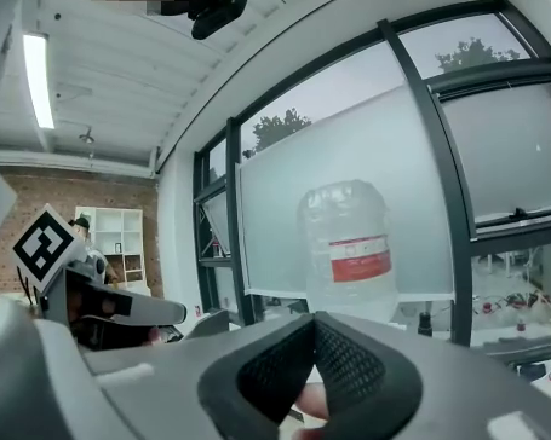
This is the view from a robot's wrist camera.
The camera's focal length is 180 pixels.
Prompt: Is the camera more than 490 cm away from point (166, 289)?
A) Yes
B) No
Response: B

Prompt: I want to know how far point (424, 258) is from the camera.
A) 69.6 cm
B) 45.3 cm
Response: A

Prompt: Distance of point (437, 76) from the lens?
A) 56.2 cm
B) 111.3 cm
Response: A

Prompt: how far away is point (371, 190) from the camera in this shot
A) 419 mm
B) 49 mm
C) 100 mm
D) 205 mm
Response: A

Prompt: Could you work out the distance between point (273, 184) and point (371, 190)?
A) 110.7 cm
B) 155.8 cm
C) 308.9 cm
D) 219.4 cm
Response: A

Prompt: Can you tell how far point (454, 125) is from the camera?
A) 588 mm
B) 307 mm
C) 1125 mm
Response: A

